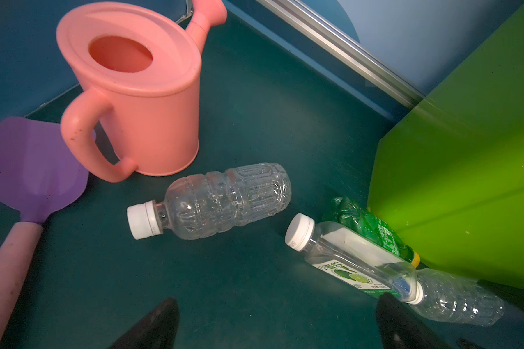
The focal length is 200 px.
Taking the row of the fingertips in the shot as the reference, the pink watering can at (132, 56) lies above it.
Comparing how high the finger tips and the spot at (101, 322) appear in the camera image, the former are higher.
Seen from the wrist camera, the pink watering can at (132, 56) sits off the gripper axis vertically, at 10.8cm up.
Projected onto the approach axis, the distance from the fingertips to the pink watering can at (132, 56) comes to 13.8cm.
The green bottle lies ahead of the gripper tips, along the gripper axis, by 15.1cm.
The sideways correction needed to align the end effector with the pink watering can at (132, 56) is 12.0cm left.
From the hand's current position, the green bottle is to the right.
